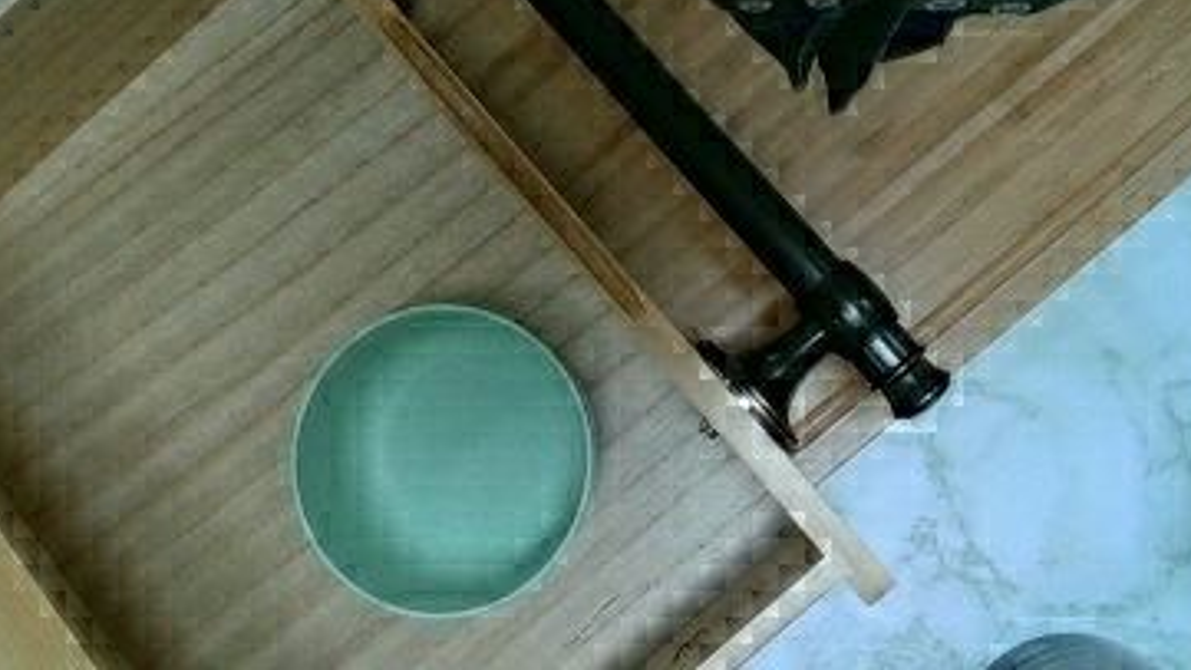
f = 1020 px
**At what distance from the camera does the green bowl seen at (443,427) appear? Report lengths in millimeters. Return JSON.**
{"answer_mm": 421}

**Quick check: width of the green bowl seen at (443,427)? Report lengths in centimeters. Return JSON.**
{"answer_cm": 11.5}

